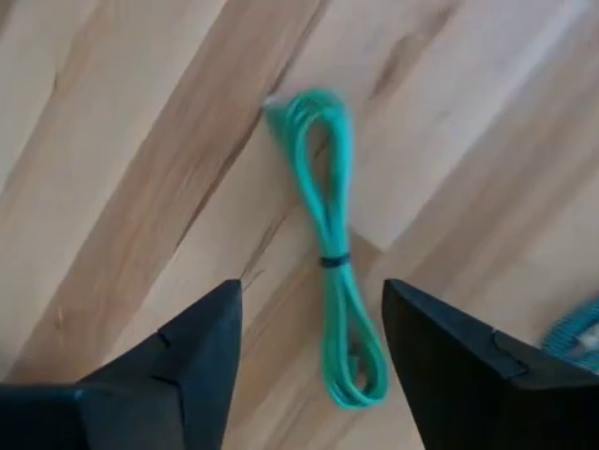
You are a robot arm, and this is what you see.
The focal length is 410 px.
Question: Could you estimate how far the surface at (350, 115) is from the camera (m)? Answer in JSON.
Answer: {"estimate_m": 0.193}

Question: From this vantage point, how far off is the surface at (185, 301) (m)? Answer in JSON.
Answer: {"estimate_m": 0.219}

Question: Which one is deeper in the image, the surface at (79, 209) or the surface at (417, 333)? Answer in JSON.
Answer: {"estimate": "surface at (79, 209)"}

